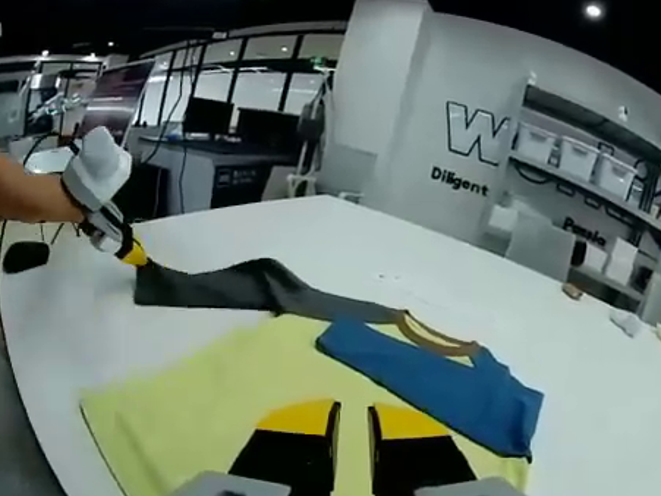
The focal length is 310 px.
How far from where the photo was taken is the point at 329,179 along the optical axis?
2.568m

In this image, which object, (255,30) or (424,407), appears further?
(255,30)

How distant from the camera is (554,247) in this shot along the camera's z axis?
1.561 meters

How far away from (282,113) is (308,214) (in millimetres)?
2804

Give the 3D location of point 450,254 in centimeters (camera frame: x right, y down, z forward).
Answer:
(35.5, 1.8, 86.9)

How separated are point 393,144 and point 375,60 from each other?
796 millimetres

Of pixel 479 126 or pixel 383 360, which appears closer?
pixel 383 360

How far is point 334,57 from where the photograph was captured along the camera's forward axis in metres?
3.252

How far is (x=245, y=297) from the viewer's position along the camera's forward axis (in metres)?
0.416

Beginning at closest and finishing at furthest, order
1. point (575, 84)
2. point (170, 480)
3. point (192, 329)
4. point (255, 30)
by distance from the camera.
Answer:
point (170, 480), point (192, 329), point (575, 84), point (255, 30)

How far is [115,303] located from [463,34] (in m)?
3.155

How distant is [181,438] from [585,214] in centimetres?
297.7

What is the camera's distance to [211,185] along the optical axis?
2.105 metres

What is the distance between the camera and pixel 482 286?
0.674m

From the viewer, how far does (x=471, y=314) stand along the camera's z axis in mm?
520

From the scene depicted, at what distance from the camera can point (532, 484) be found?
185 mm

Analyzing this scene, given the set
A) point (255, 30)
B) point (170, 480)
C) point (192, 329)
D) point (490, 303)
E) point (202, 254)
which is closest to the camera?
point (170, 480)

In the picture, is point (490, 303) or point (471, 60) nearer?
point (490, 303)

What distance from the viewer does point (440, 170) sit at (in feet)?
8.442

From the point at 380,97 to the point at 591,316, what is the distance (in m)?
2.327

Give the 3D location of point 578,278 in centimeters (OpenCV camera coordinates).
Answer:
(195.2, 21.4, 186.7)

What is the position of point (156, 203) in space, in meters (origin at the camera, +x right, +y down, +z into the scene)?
(-1.450, -0.384, 2.265)

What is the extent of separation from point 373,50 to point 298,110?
1460 mm
